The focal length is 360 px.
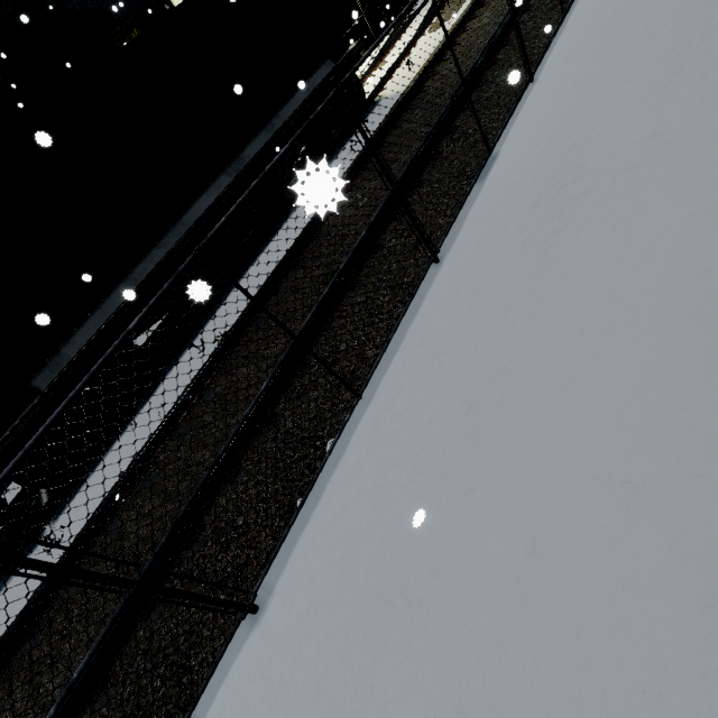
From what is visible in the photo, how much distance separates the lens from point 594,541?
2.32m

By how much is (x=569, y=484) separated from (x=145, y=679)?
13.0ft

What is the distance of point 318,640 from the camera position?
109 inches

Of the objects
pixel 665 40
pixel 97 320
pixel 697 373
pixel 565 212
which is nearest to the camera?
pixel 697 373

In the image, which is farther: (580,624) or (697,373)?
(697,373)

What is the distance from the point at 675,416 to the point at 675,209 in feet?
7.19

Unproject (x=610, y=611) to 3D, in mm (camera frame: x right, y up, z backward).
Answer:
(1474, -1481, -2102)

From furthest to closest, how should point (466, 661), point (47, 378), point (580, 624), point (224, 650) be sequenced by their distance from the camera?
point (47, 378) > point (224, 650) > point (466, 661) > point (580, 624)

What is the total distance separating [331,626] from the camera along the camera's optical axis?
9.20ft

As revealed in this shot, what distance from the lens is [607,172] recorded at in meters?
4.09

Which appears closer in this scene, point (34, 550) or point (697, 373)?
point (697, 373)

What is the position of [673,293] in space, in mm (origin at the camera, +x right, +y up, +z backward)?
(2590, 540, -2955)

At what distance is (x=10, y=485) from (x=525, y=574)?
520 inches

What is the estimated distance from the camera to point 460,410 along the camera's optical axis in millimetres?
3420

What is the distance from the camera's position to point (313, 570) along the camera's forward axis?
10.1 ft

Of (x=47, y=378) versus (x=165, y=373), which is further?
(x=165, y=373)

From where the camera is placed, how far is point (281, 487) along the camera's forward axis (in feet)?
12.1

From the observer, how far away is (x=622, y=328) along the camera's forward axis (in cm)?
303

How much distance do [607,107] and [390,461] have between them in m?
5.15

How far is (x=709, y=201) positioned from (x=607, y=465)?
8.80 ft

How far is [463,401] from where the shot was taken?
3.46m

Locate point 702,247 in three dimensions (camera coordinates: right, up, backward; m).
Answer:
(2.91, 0.94, -3.03)

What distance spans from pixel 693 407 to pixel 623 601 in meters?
1.35
